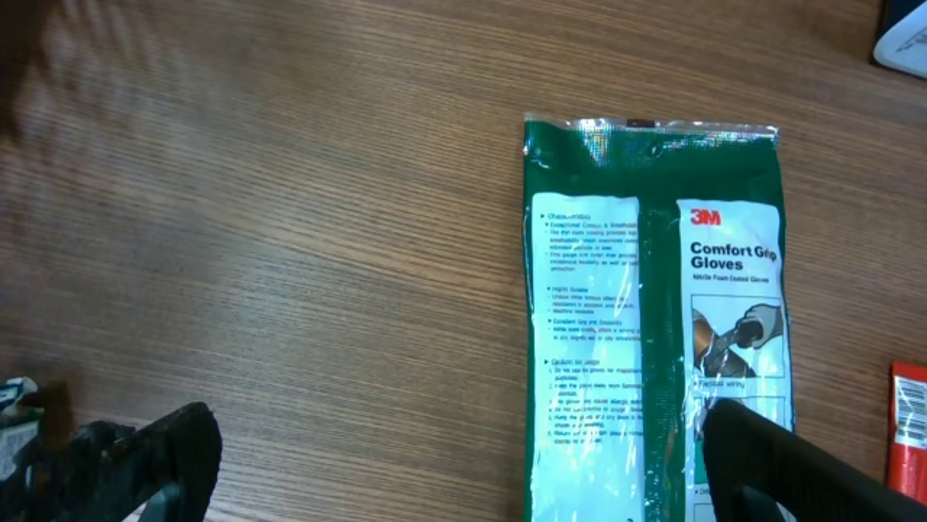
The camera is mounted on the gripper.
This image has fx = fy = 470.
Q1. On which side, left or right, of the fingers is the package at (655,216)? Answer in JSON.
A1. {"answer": "right"}

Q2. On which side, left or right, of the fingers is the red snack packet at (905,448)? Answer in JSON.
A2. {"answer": "right"}

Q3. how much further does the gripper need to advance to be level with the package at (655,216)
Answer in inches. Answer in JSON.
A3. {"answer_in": 5.8}

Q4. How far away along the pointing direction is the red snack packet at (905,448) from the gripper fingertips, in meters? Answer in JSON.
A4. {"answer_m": 0.096}

